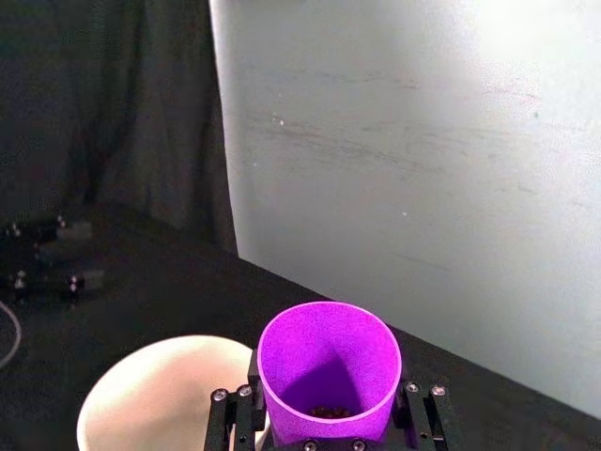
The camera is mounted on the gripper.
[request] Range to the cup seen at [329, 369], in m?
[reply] 0.165
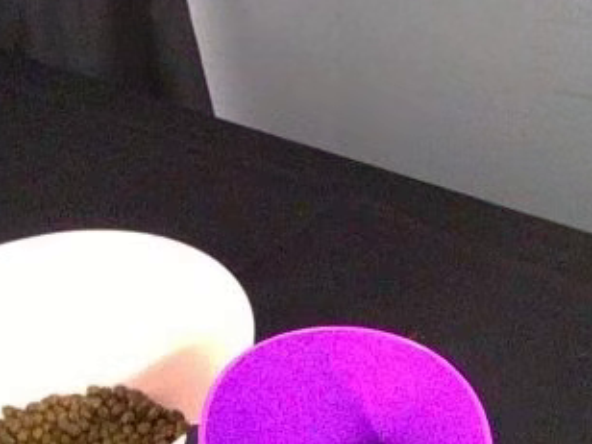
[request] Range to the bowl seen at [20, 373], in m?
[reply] 0.289
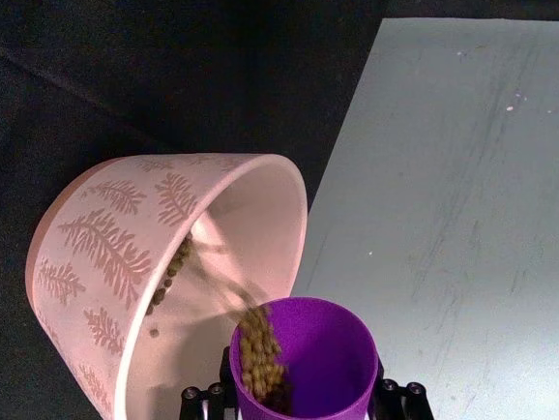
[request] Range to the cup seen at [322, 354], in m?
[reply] 0.162
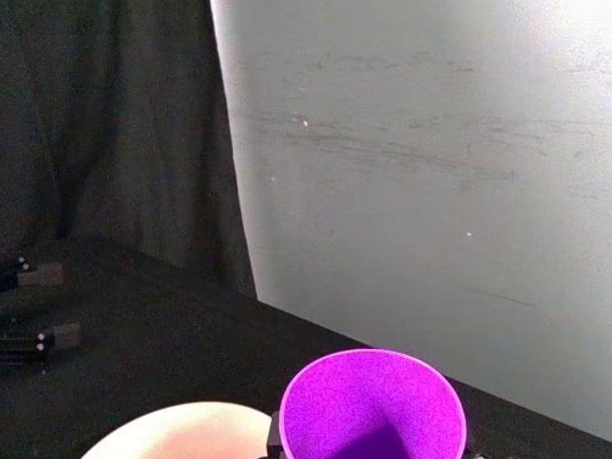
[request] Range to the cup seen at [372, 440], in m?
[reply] 0.161
